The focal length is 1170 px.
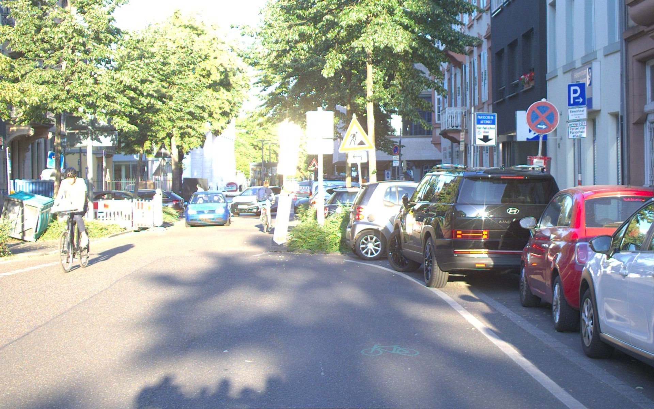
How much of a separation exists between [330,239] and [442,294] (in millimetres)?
9798

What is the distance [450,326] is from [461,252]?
3.17 meters

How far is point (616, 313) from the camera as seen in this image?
374 inches

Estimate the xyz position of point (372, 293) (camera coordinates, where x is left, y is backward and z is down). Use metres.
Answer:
(-0.66, -16.14, 1.28)

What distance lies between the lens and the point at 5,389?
28.8 feet

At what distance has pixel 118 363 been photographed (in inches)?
393

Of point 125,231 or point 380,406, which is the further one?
point 125,231

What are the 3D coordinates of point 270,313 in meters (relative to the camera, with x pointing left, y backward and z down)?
(0.64, -13.68, 1.32)

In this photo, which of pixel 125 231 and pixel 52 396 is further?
pixel 125 231

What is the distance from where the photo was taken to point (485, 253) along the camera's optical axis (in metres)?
15.6

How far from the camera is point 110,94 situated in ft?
115

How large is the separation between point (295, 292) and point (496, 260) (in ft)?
9.30

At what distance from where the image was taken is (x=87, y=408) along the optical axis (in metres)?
8.02

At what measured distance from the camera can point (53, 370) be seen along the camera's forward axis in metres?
9.61

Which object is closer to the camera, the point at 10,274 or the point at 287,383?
the point at 287,383

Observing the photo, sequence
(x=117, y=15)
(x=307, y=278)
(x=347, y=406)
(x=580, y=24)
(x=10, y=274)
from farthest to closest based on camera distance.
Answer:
(x=117, y=15) > (x=580, y=24) > (x=10, y=274) > (x=307, y=278) > (x=347, y=406)

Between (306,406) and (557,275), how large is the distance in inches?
207

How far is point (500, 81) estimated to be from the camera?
43.3 meters

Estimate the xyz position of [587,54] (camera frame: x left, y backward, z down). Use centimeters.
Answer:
(-655, -2910, -362)

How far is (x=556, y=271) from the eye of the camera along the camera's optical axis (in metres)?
12.6

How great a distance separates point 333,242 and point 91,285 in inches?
345

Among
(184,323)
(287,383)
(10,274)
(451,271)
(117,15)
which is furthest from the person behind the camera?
(117,15)

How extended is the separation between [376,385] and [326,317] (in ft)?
14.5
